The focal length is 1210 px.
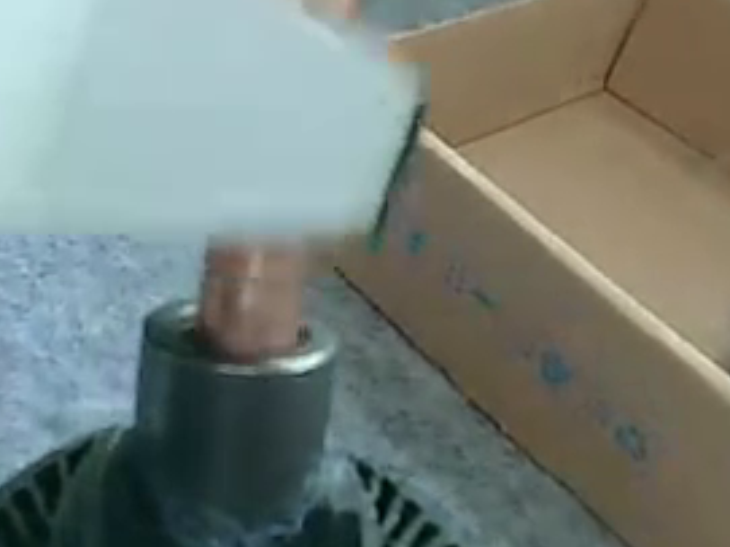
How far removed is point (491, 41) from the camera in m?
0.341

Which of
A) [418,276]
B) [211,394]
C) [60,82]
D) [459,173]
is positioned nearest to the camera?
[60,82]

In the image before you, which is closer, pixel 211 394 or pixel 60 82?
pixel 60 82

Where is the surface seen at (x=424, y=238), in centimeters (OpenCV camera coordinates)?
(1.4, -0.8, 28.1)

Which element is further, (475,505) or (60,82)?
(475,505)

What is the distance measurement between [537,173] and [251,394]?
0.872ft

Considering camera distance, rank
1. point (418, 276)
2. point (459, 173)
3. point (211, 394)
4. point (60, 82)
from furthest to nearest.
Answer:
1. point (418, 276)
2. point (459, 173)
3. point (211, 394)
4. point (60, 82)

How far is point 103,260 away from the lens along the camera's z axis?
29.3 centimetres

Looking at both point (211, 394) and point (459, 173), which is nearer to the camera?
point (211, 394)

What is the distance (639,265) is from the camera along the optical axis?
0.338 metres

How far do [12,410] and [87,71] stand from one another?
0.648ft

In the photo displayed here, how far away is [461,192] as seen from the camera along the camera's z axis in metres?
0.268

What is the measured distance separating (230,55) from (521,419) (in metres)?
0.211

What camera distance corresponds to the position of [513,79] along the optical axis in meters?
0.361

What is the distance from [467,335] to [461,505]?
39 mm

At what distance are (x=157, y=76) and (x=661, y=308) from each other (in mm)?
270

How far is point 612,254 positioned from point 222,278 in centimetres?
24.9

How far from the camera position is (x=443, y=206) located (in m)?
0.273

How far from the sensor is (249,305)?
0.103 m

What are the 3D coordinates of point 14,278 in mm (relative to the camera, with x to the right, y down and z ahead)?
(-82, 1, 281)

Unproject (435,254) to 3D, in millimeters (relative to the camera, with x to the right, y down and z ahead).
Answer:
(16, -4, 280)

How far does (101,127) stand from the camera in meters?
0.070

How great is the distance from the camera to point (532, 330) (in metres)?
0.266
